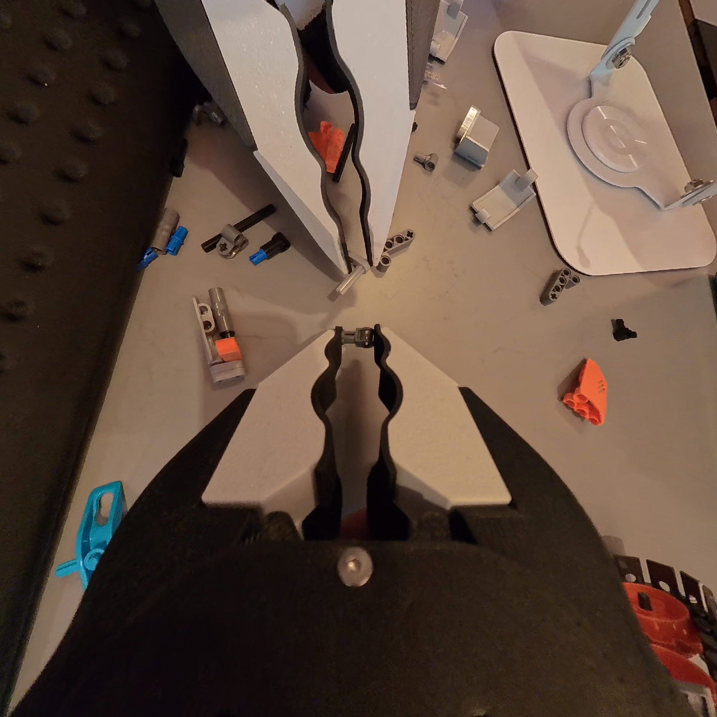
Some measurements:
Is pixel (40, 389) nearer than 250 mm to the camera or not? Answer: Yep
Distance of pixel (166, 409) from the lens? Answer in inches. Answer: Looking through the camera, pixel (166, 409) is about 5.7 in away.
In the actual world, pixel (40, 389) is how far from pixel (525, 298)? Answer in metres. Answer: A straight line from pixel (40, 389) to pixel (525, 298) would be 0.259 m long.
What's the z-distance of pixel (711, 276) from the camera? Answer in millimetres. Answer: Pixel (711, 276) lies at roughly 250 mm from the camera.
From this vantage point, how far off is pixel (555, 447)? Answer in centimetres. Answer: Pixel (555, 447) lies at roughly 18.5 cm from the camera.
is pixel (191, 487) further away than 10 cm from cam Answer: Nope
